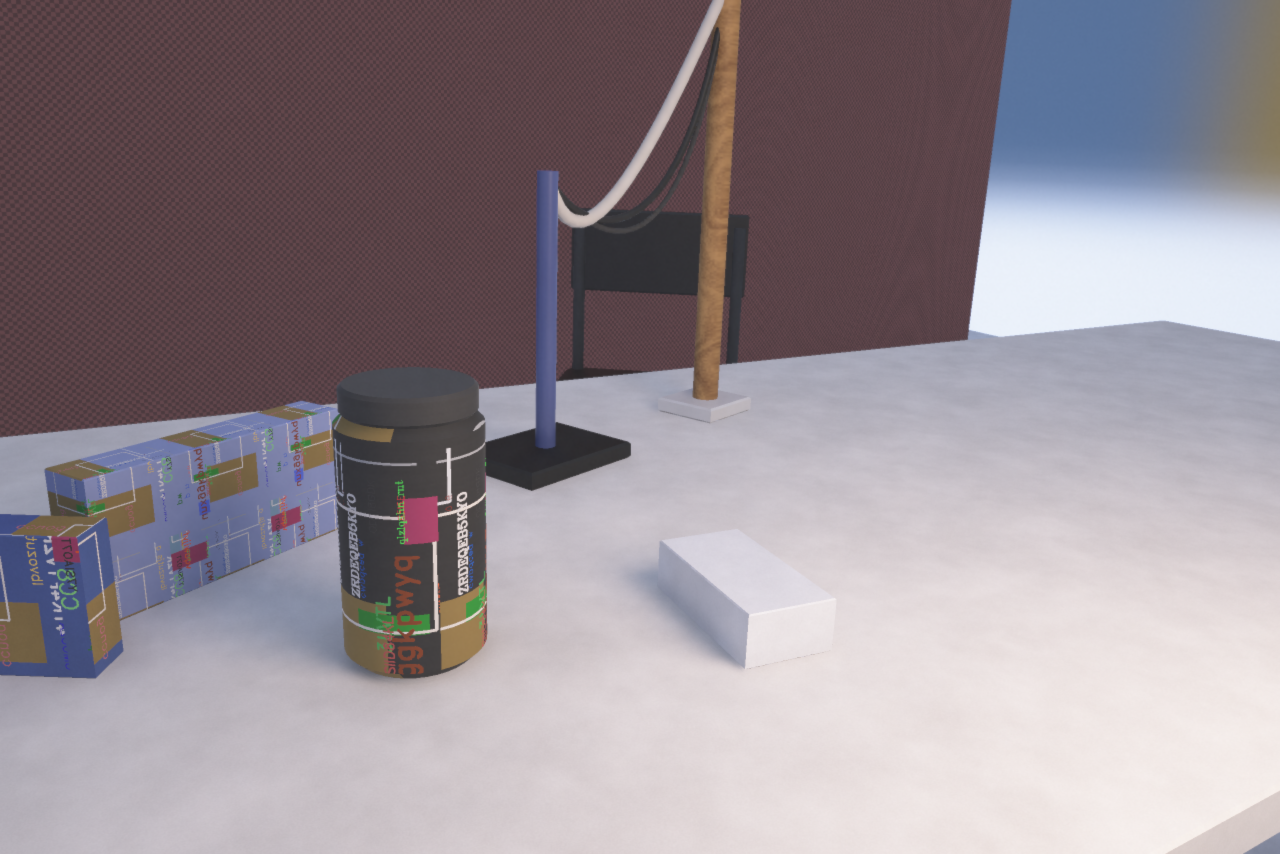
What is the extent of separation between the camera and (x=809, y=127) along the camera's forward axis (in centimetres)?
417.5

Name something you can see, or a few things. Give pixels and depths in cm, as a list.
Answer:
- jar (411, 519): 47.2 cm

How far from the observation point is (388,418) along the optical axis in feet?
1.512

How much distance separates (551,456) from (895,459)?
31.2 cm

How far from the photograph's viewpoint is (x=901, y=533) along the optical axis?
715 millimetres

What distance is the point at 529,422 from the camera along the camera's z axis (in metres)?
0.958

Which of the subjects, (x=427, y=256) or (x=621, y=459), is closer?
(x=621, y=459)

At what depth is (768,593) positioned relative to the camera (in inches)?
21.21

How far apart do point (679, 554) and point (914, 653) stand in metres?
0.144

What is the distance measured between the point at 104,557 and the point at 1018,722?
462 millimetres

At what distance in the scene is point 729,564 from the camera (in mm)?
574

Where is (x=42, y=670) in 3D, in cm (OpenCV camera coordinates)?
(-29.8, 12.1, 49.0)

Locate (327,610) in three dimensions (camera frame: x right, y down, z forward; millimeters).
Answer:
(-181, 106, 570)

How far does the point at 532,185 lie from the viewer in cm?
339.5

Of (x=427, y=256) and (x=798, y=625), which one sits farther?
(x=427, y=256)

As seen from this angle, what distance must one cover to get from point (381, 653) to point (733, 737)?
0.179 metres

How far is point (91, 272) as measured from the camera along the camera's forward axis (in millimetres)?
2613
